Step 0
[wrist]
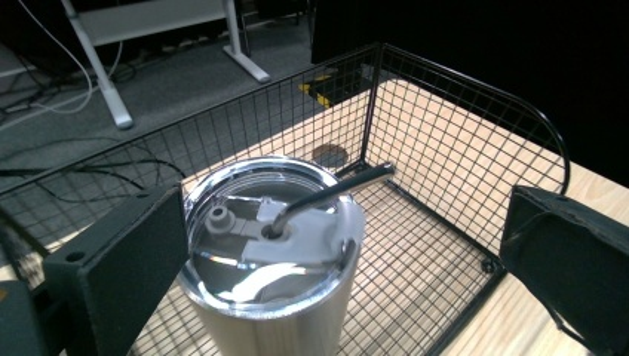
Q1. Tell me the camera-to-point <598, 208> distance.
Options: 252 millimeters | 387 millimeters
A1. 387 millimeters

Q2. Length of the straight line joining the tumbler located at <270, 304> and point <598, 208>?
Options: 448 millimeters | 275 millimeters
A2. 448 millimeters

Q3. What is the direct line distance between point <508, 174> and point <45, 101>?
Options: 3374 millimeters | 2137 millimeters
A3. 2137 millimeters

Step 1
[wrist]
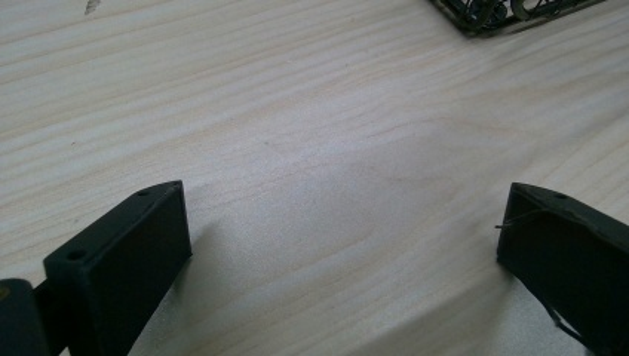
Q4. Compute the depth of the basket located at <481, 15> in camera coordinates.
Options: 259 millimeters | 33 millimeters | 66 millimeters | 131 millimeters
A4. 131 millimeters

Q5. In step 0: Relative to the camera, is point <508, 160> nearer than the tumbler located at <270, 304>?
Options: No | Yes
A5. No

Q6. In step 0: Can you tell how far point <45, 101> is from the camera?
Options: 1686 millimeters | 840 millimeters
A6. 1686 millimeters

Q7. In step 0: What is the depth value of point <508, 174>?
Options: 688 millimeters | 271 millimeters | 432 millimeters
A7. 432 millimeters

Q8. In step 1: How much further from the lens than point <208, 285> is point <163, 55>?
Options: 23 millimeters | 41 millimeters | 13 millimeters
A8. 41 millimeters

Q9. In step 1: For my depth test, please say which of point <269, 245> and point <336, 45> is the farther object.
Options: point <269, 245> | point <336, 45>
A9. point <336, 45>

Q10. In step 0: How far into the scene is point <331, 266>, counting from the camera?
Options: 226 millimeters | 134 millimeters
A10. 134 millimeters

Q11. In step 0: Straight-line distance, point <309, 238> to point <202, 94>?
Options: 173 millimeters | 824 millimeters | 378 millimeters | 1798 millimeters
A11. 1798 millimeters

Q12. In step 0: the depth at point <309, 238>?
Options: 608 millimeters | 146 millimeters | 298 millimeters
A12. 146 millimeters

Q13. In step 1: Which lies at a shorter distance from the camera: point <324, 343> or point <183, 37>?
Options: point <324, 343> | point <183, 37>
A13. point <324, 343>

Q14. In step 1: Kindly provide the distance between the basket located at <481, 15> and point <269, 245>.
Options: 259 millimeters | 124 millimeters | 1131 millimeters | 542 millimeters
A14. 124 millimeters

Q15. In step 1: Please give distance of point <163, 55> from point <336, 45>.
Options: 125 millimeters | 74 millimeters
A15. 74 millimeters

